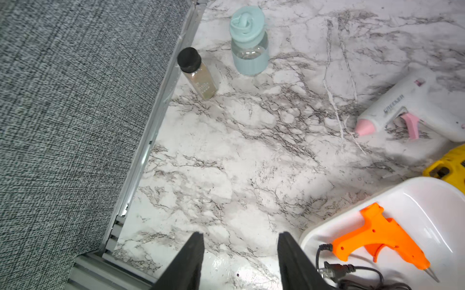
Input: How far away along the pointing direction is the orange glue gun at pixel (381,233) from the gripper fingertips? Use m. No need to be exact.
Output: 0.11 metres along the approach axis.
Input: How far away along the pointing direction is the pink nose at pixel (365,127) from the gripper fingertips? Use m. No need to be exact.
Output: 0.21 metres along the approach axis.
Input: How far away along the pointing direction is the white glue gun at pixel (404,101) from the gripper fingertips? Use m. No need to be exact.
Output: 0.22 metres along the approach axis.
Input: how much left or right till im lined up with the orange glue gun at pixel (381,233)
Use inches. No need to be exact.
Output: About 9 inches to the right, I think.
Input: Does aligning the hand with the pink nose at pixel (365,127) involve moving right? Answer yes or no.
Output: Yes
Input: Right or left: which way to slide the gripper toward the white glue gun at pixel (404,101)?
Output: I'm going with right.
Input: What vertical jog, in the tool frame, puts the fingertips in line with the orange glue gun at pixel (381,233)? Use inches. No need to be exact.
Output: It's 5 inches down.
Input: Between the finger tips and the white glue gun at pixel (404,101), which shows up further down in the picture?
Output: In the picture, the finger tips appear further down.
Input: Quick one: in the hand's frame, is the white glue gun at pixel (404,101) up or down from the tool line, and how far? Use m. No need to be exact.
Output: It's 0.03 metres up in the gripper's frame.
